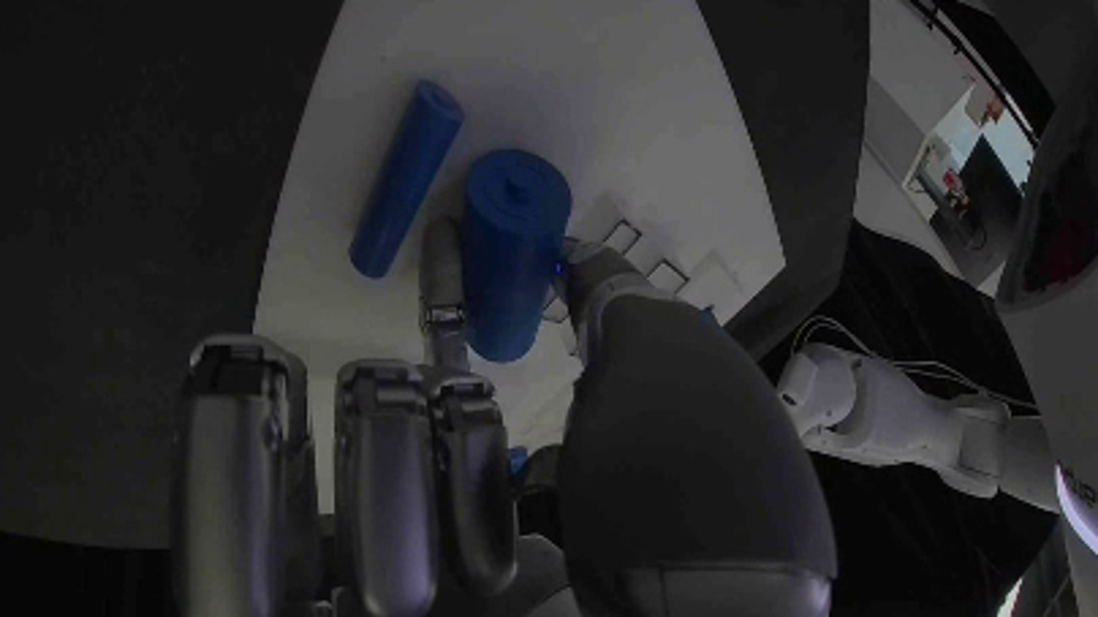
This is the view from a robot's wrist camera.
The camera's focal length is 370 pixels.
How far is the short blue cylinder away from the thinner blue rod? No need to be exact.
3 cm.
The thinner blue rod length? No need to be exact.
5 cm.
